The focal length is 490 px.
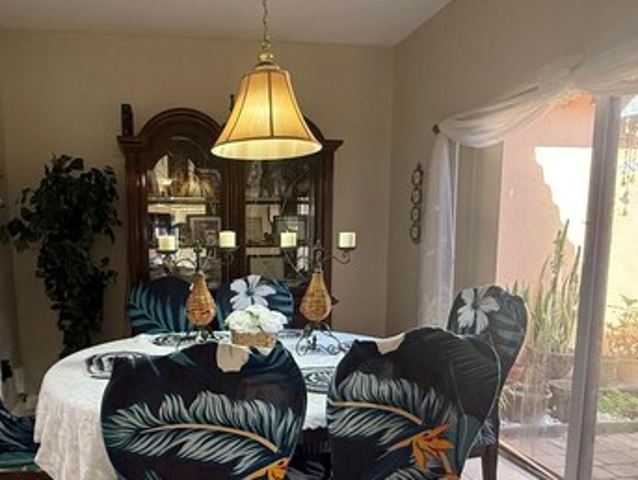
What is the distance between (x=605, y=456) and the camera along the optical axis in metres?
2.39

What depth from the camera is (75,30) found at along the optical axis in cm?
325

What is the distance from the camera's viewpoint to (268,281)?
110 inches

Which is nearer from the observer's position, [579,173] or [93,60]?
[579,173]

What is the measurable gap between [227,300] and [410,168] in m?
1.74

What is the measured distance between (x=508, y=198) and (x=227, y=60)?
203cm

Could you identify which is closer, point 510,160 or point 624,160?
point 624,160

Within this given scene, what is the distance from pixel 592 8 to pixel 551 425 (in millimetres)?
1886

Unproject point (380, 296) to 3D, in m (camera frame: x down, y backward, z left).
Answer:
(0.47, -4.00, -0.43)

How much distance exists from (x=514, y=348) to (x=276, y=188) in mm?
1912

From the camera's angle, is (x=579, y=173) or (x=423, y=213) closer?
(x=579, y=173)

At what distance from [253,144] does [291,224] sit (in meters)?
1.62

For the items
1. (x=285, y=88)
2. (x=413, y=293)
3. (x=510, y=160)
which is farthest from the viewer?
(x=413, y=293)

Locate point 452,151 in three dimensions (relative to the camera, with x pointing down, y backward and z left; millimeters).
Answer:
(-505, -3305, -756)

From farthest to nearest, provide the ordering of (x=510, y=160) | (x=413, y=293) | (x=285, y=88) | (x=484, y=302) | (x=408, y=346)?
(x=413, y=293)
(x=510, y=160)
(x=484, y=302)
(x=285, y=88)
(x=408, y=346)

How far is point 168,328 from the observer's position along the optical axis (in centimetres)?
252

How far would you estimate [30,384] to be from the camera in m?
3.16

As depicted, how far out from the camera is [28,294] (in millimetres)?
3153

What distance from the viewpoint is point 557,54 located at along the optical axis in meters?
2.59

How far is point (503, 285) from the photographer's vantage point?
2.97 meters

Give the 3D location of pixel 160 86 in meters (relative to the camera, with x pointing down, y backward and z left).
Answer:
(-1.05, -3.42, 1.12)

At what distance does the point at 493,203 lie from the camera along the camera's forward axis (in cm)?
310

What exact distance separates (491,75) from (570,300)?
1.25 meters
